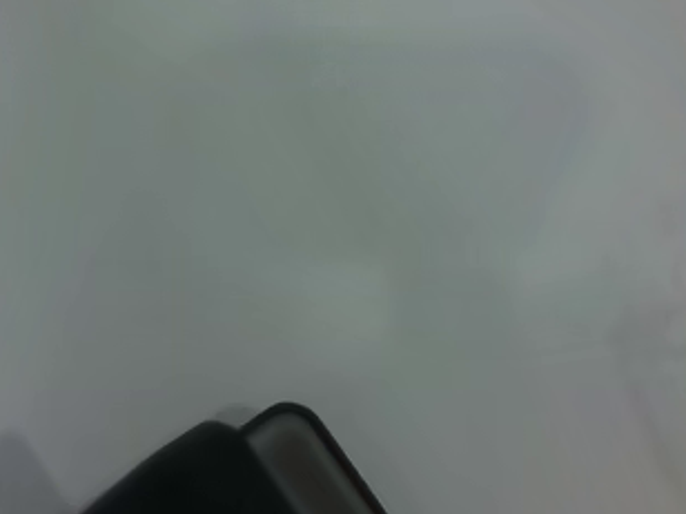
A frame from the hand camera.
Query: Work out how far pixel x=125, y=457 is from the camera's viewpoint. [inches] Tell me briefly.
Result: Approximately 11.0 inches.
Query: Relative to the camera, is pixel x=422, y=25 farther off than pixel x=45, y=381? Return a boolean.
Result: true
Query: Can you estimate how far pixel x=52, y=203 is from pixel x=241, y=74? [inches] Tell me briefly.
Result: roughly 2.3 inches
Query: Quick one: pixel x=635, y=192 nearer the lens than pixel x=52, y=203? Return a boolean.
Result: false
